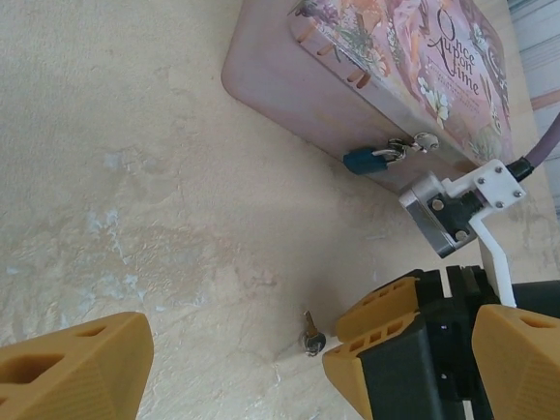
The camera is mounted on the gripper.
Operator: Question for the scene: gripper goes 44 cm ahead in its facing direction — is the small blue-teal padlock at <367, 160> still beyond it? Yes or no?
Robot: No.
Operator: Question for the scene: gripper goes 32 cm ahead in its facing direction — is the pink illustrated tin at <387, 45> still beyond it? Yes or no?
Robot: No.
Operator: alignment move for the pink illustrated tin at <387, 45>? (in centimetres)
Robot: Right 4.7 cm and up 4.9 cm.
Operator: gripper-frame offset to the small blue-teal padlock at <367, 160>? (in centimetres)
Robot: Right 4.3 cm, down 3.2 cm and forward 19.0 cm.
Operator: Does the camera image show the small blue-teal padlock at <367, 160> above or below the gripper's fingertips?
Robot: Above.
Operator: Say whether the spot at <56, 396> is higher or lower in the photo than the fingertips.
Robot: Lower.
